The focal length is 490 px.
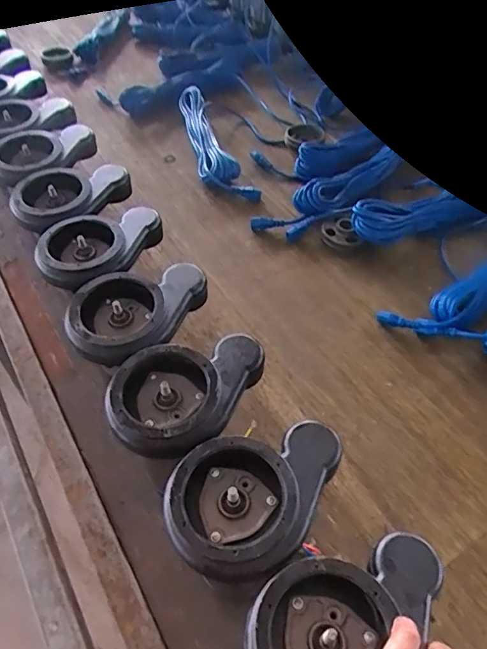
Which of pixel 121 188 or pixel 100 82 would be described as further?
pixel 100 82

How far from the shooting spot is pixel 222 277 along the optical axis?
2.910 ft

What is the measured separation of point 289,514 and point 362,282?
0.55 metres

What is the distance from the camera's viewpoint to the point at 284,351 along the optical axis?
77.5cm

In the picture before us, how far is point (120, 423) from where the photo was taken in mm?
473

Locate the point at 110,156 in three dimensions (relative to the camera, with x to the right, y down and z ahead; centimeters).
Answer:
(-32.3, -40.8, 119.5)

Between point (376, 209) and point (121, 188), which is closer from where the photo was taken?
point (121, 188)

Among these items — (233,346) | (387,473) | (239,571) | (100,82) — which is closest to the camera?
(239,571)

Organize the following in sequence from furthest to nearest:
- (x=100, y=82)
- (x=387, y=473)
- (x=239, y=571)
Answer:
(x=100, y=82) > (x=387, y=473) > (x=239, y=571)

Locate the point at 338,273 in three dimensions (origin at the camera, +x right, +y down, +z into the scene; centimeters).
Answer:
(17.2, -9.3, 89.6)

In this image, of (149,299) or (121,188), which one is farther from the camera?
(121,188)

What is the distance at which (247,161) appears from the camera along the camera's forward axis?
3.746 feet

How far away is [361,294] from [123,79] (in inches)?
43.82

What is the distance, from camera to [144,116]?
1.26m

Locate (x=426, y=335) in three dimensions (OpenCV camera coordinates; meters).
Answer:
(0.297, 0.018, 0.798)

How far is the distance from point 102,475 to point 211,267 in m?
0.42

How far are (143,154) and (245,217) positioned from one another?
345 millimetres

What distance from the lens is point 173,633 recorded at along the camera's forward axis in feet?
1.74

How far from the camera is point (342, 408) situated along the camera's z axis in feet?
2.31

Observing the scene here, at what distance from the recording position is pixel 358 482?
24.87 inches

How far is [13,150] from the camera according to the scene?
809mm

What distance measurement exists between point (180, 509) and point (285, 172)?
0.88m

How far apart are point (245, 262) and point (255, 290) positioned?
7.8cm
